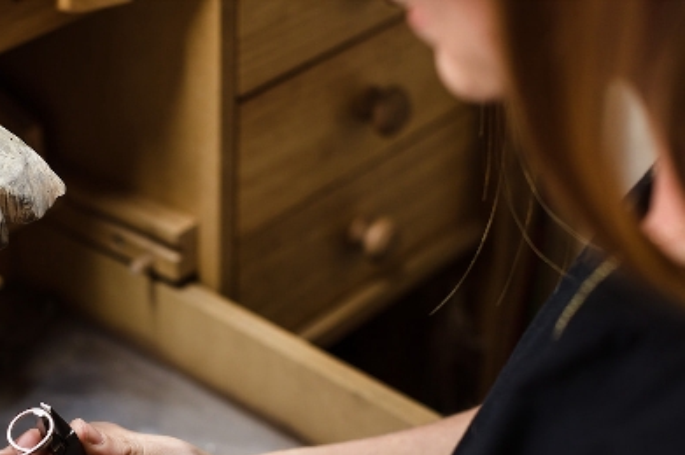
Estimate the extra distance from the camera to the spot at pixel <69, 387> compared with the spot at pixel <542, 84>.
That's about 50.8 centimetres.

Can you measure the drawer front at <372, 196> to the silver ring at <13, 441>?
Estimated: 48.4 centimetres.

How far into the scene is the silver ring, counting from the camera?
86.7 centimetres or so.

How far is the drawer front at <372, 196> from me, looking through this camera?
That's 126.6 centimetres.

The spot at pixel <204, 335> — depth?
About 115.4 centimetres.

Could you estimate how far the spot at pixel <381, 90> is from the camera?
The depth is 120.9 centimetres.

How far is it from the spot at pixel <204, 335> over to the spot at pixel <69, 387>?
It comes to 9.3 centimetres.

